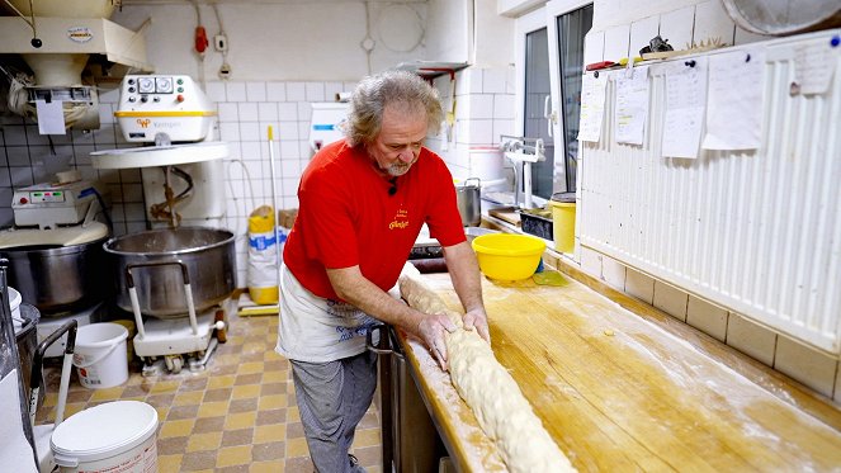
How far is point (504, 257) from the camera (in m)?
1.863
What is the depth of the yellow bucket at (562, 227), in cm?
193.8
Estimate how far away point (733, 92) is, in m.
1.021
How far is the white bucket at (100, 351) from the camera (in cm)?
279.3
